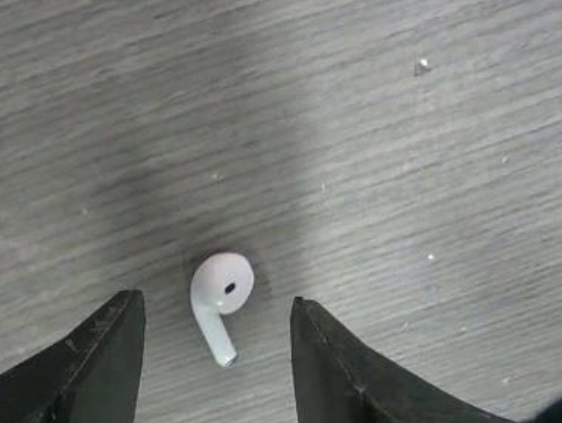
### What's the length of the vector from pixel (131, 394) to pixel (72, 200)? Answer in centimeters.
about 5.6cm

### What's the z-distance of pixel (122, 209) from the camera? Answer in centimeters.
about 15.4cm

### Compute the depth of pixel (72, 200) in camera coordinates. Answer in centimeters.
about 15.2cm

